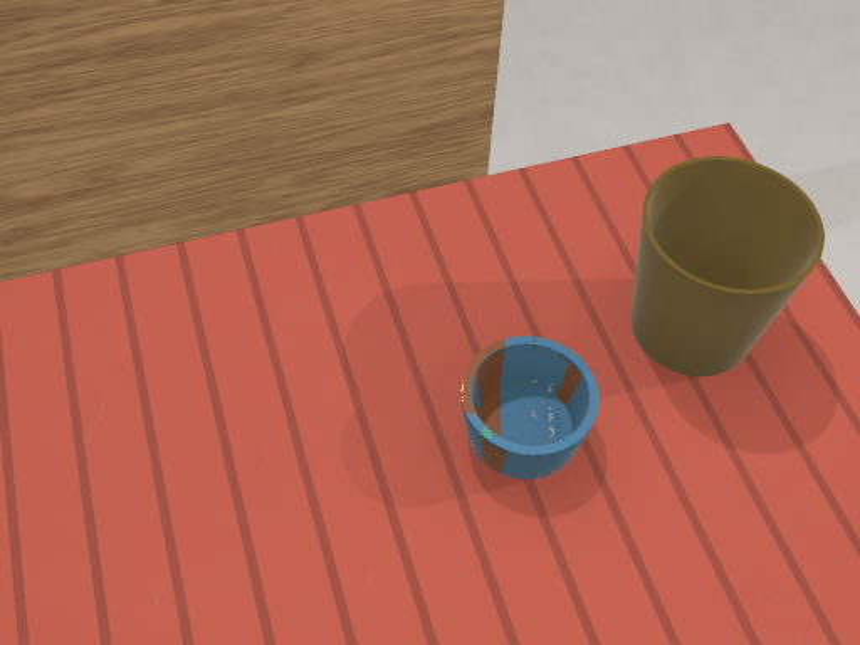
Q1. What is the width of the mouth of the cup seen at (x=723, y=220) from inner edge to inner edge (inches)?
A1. 2.8 inches.

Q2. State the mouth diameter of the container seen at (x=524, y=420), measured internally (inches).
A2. 2.0 inches.

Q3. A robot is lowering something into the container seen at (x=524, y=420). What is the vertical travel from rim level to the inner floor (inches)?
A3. 1.1 inches.

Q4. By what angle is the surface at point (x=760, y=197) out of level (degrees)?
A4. 83°.

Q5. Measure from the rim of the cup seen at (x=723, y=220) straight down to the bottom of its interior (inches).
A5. 2.8 inches.

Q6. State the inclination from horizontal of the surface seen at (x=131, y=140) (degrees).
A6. 90°.

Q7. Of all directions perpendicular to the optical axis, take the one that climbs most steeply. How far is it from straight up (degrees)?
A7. 55°.

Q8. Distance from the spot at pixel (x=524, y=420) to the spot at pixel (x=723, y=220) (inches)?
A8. 5.2 inches.

